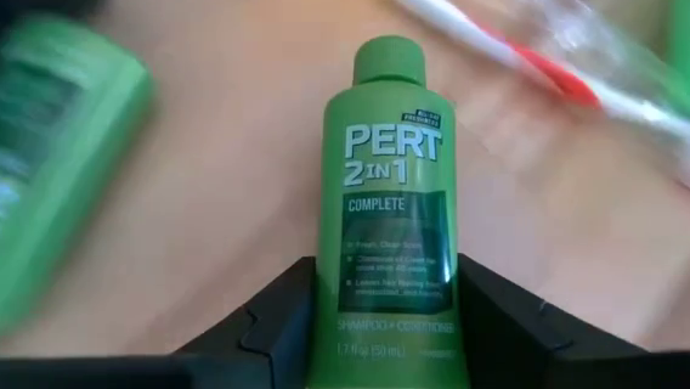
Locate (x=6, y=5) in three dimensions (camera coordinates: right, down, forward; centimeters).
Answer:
(-9.5, -5.3, 11.1)

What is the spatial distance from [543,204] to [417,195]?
0.059 m

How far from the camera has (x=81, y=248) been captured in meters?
0.107

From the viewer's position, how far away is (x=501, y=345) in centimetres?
7.1

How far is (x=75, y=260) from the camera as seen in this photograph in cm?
10.6

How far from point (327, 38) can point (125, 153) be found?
7.8 centimetres

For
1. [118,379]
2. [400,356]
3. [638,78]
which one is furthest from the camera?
[638,78]

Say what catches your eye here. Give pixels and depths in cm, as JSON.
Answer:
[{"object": "green Pert bottle", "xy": [390, 214], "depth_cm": 8.9}]

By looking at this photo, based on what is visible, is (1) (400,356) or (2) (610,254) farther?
(2) (610,254)

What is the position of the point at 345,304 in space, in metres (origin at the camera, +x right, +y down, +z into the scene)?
(0.000, 0.024, 0.086)

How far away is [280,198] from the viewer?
118 mm

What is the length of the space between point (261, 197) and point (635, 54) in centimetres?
15.1

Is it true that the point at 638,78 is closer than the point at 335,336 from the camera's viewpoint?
No

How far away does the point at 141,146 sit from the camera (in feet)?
0.395

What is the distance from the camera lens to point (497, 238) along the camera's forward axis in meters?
0.120

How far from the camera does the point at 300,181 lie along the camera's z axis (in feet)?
0.396

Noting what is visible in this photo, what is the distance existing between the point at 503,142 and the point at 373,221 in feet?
0.225

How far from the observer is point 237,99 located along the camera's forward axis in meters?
0.130
